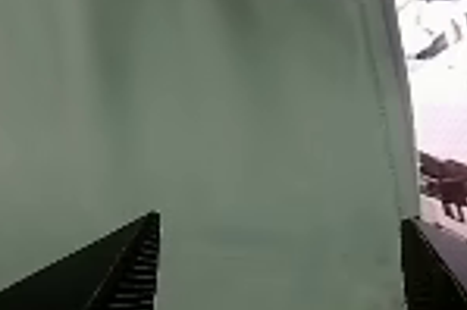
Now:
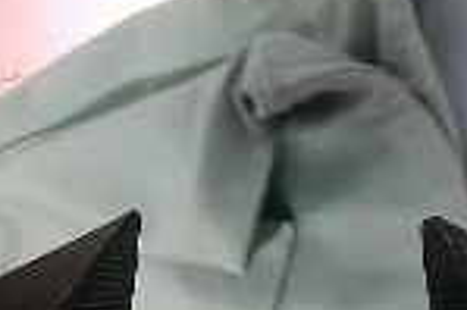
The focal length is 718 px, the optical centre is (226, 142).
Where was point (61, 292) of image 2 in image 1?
on the gripper
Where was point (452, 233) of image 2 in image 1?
on the gripper
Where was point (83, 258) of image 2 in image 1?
on the gripper
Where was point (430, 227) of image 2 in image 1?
on the gripper
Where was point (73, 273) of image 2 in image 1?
on the gripper
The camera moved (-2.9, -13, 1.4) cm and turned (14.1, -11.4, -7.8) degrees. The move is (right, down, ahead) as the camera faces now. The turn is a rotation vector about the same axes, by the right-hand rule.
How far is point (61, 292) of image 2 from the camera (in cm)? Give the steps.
Same point in image 1: it moves with the camera, so can't triangulate
Estimated depth ~ 12.6 cm
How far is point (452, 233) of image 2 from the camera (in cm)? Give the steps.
Same point in image 1: it moves with the camera, so can't triangulate
Estimated depth ~ 15.4 cm
